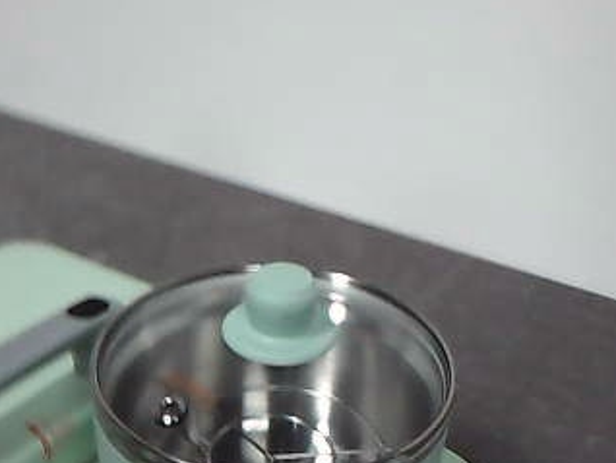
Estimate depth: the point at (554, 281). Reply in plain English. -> The z-distance from the camera to the point at (554, 281) is 75.5 cm.
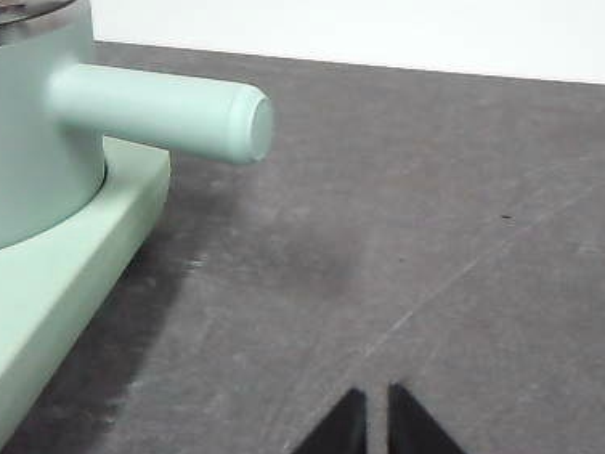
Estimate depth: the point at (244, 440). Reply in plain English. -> The z-distance from the camera to the point at (244, 440) is 28.9 cm.
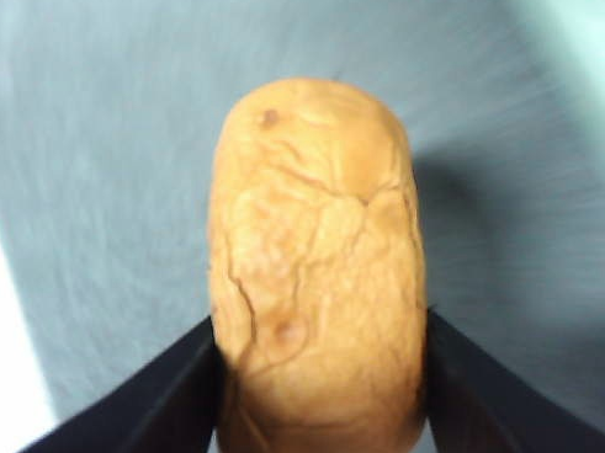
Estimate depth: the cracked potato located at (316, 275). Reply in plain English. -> The z-distance from the camera to the cracked potato located at (316, 275) is 10.4 cm.
